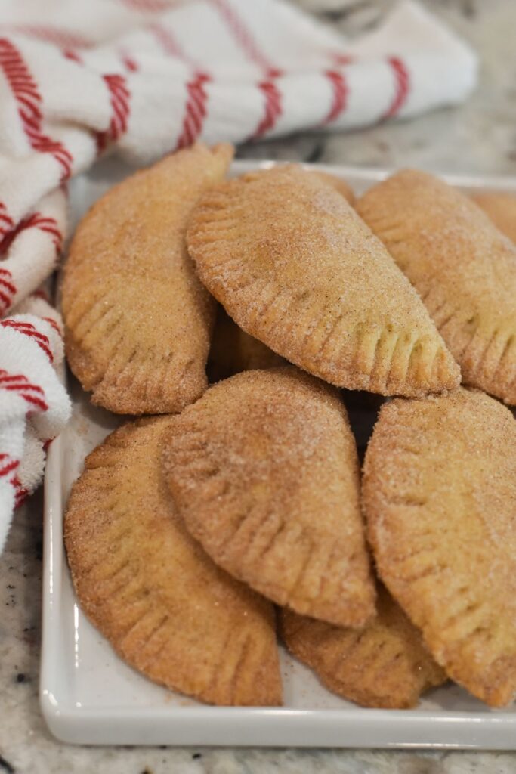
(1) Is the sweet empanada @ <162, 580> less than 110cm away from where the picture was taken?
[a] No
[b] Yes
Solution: b
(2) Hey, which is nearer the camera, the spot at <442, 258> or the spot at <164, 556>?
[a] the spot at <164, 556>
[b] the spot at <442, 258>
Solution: a
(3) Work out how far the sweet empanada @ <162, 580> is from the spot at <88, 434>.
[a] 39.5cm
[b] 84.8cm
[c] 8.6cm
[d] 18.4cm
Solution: c
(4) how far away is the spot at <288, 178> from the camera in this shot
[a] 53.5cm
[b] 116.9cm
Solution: a
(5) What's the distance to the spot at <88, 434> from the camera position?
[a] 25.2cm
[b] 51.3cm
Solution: b
